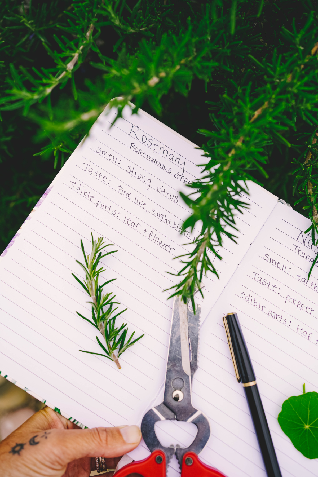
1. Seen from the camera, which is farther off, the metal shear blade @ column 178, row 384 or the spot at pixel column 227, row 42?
the metal shear blade @ column 178, row 384
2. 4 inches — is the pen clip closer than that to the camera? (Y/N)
N
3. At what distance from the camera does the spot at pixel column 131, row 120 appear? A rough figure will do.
11 inches
